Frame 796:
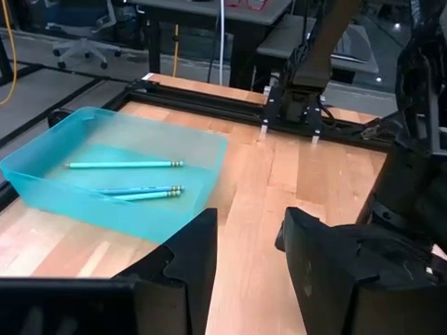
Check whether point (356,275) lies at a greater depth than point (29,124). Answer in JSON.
{"estimate": false}
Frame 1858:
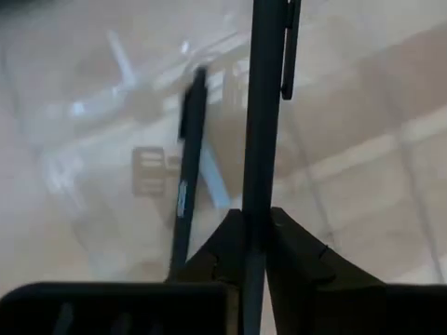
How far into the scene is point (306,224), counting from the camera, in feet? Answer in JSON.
{"estimate_ft": 0.6}
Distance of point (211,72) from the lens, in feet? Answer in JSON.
{"estimate_ft": 0.6}
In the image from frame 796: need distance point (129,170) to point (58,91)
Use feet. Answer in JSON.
{"estimate_ft": 9.0}
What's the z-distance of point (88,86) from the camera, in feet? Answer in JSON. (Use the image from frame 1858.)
{"estimate_ft": 0.6}
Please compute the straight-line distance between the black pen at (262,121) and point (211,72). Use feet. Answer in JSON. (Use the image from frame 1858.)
{"estimate_ft": 0.3}
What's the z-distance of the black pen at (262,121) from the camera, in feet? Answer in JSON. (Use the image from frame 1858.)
{"estimate_ft": 0.3}
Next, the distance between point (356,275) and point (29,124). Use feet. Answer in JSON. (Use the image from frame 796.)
{"estimate_ft": 8.9}
